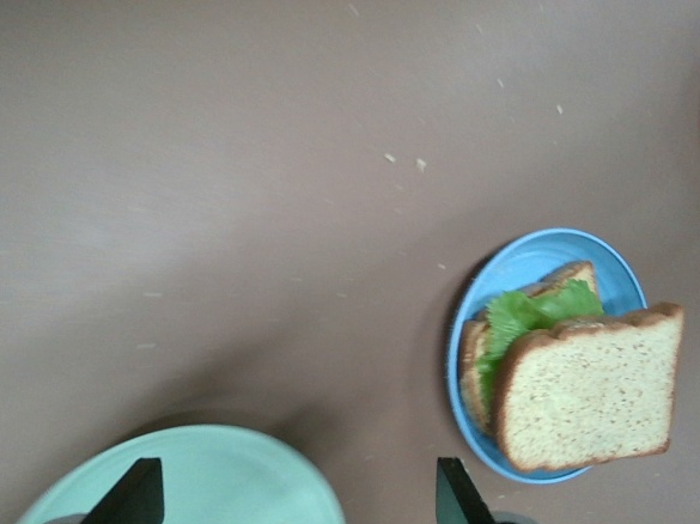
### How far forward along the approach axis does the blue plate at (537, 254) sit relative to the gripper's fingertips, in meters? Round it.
0.21m forward.

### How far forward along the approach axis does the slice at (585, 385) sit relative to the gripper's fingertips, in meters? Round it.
0.16m forward.

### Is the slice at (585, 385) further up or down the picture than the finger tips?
In the picture, the slice at (585, 385) appears further up.

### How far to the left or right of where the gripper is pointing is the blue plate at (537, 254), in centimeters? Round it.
18cm right, more or less.

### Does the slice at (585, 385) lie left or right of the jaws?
Right, no doubt.

